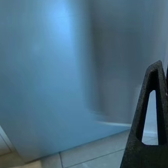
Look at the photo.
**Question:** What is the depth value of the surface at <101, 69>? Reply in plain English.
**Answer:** Relative to the camera, the surface at <101, 69> sits at a depth of 85.4 centimetres.

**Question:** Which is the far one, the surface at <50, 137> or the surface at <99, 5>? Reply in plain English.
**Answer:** Ranking the surface at <50, 137> and the surface at <99, 5> by depth, the farther comes out as the surface at <50, 137>.

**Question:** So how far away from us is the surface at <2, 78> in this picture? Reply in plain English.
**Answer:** From where the picture was taken, the surface at <2, 78> is about 80.2 centimetres away.

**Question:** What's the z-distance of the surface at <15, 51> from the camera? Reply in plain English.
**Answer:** In this image, the depth of the surface at <15, 51> is roughly 74.1 centimetres.

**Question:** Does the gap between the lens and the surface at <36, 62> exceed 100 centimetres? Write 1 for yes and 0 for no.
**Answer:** 0

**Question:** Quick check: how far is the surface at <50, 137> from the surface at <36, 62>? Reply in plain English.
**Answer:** A straight line from the surface at <50, 137> to the surface at <36, 62> would be 38.7 centimetres long.

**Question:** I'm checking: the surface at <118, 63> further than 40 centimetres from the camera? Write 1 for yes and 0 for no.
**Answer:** 1

